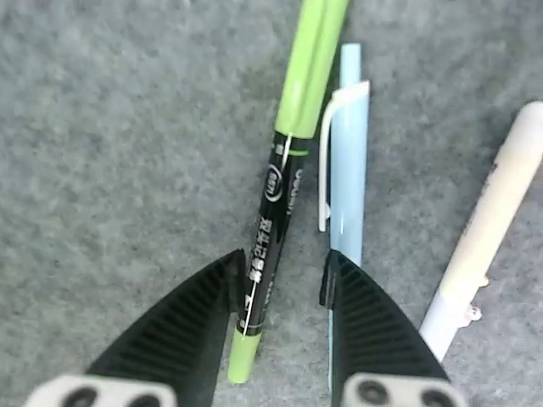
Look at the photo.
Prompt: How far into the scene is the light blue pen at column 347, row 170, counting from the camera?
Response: approx. 124 mm

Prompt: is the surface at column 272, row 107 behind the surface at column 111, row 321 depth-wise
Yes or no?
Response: no

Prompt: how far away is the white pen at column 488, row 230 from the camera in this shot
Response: approx. 136 mm

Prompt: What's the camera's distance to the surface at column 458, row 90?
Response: approx. 125 mm

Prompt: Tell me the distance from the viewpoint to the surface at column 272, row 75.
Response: approx. 118 mm

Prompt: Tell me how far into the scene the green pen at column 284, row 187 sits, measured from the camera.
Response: approx. 122 mm

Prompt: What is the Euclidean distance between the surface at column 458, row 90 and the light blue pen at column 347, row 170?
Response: approx. 44 mm

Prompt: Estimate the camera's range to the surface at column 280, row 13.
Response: approx. 112 mm

